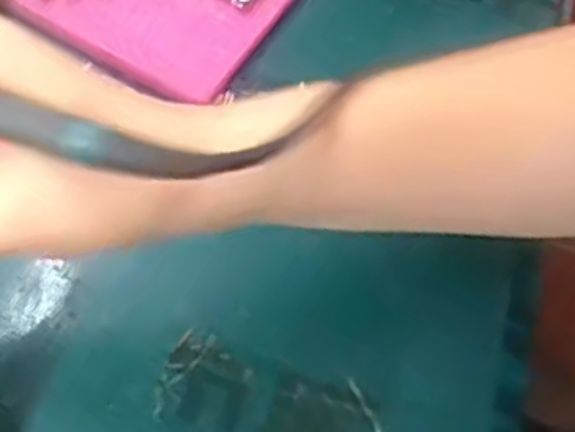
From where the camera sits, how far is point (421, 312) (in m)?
0.39

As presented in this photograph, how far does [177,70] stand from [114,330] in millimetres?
125

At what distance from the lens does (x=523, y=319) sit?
39.4 cm

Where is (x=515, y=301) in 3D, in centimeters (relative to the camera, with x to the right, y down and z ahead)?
(9.1, 3.4, 39.4)

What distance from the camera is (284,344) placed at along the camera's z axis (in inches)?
14.58

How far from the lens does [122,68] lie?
40.8 centimetres

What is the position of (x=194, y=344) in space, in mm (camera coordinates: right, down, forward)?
(-38, 51, 363)

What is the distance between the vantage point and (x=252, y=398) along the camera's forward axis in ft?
1.17

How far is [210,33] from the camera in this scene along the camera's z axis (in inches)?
16.50

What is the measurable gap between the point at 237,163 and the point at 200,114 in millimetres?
41

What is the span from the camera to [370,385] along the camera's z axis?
0.37m

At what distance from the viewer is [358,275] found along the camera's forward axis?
0.39m

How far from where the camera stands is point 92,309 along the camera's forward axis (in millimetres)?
357

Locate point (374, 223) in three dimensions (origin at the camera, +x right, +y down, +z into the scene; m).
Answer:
(0.029, 0.002, 0.326)
